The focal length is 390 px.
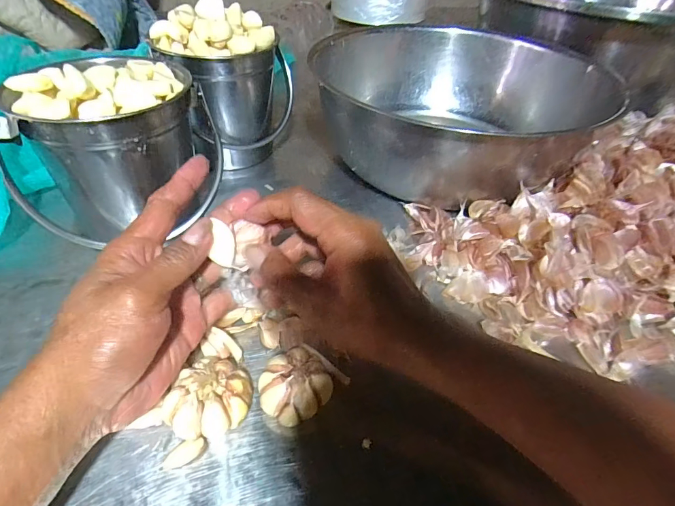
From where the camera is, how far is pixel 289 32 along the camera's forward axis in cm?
68.9

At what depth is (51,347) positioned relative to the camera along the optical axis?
0.19 m

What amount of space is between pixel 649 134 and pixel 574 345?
25.9 cm

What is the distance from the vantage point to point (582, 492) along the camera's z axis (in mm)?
211

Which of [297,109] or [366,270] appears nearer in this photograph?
[366,270]

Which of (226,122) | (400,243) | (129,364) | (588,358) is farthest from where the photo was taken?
(226,122)

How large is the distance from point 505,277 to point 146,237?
0.28 m

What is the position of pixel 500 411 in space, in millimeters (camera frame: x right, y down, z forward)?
(92, 90, 220)

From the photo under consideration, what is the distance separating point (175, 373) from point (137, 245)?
0.260ft

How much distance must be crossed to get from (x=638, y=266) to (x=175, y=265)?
0.36m

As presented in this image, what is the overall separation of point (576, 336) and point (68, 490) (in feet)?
1.19

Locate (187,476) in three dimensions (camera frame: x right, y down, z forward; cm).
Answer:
(-8.9, 13.2, 22.9)

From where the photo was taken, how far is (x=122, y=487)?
0.22 meters

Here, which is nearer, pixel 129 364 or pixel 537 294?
pixel 129 364

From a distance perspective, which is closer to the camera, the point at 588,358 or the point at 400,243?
the point at 588,358

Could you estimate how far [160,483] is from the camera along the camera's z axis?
0.23 metres

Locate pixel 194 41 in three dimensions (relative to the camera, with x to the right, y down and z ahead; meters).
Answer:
(-0.134, -0.199, 0.365)

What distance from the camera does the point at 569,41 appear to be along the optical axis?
1.887 feet

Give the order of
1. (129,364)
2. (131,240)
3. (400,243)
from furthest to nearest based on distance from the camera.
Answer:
(400,243) → (131,240) → (129,364)

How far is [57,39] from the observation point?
1.974 feet

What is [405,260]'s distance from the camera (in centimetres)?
35.8

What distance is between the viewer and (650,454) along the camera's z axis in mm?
190

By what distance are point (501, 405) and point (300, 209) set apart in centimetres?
16.1
